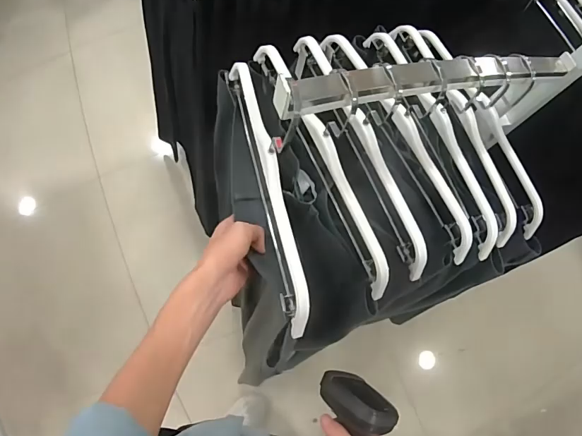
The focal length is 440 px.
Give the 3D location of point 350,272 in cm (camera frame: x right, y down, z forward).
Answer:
(7.8, 7.1, 56.1)

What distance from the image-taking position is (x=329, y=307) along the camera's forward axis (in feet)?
1.874

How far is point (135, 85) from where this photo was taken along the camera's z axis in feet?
5.915

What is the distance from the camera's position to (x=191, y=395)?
57.42 inches

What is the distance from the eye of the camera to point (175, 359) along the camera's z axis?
430 mm

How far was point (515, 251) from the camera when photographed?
0.560 metres

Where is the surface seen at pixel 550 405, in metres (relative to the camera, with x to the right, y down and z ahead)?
(1.227, 0.840, 1.648)

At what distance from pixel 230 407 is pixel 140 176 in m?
0.977

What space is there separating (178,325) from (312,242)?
8.26 inches

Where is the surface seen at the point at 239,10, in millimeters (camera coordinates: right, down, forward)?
(-93, -354, 676)

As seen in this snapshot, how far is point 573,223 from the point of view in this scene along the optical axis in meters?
0.624

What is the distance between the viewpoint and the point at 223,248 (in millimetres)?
477

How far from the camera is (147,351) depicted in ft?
1.364

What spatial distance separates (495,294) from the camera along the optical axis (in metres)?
1.885
